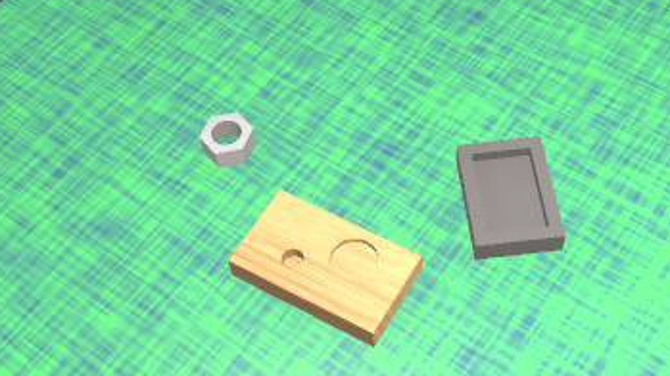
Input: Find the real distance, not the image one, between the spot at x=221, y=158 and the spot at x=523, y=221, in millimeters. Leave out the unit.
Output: 205
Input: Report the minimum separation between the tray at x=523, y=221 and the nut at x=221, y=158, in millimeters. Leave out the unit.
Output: 138
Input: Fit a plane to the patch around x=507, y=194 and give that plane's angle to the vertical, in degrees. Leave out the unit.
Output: 90
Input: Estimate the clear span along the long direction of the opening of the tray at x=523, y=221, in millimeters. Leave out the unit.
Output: 61
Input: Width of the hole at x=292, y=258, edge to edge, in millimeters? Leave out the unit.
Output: 14
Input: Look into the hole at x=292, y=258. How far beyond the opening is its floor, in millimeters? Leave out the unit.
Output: 9
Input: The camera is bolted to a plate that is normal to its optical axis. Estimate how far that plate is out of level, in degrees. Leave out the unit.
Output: 35
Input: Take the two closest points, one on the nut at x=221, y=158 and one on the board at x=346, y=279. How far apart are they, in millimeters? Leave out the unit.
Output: 44
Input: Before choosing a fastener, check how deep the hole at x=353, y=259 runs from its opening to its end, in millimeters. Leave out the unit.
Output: 4
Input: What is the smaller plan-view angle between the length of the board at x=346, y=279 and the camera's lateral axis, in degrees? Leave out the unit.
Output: 31
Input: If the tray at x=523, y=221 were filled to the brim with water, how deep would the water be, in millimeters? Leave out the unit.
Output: 8
